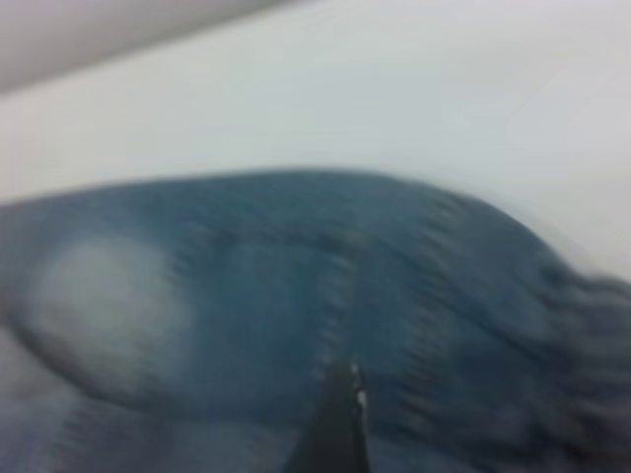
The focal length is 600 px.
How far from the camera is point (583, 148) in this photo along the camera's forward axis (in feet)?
0.763

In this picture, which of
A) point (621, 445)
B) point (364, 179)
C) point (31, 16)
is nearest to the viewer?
point (621, 445)

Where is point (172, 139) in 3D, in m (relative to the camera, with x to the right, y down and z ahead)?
(-0.089, -0.066, 0.389)

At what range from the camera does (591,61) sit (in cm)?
24.3

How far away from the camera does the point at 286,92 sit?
34.2 centimetres

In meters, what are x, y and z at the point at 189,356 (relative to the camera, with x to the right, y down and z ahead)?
(-0.064, 0.061, 0.318)

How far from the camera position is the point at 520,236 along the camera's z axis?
242mm

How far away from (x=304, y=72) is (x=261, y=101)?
0.031 meters

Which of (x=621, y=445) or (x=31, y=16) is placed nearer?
(x=621, y=445)

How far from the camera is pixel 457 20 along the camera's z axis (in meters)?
0.288

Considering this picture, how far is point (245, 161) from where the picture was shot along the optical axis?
0.343 meters

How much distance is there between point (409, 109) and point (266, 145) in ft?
0.288

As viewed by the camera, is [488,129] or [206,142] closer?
[488,129]

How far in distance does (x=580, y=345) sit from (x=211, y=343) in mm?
177

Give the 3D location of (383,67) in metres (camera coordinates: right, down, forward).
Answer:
(0.037, -0.089, 0.306)

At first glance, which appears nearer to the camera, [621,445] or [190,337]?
[621,445]

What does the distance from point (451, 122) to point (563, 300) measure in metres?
0.094

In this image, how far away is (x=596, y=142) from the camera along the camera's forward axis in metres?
0.230

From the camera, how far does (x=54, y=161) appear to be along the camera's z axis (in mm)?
462

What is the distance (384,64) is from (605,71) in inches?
4.20

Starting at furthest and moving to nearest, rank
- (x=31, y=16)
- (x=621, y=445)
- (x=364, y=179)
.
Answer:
1. (x=31, y=16)
2. (x=364, y=179)
3. (x=621, y=445)

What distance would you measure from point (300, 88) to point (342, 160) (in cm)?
6.0

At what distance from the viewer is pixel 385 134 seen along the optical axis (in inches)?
11.46
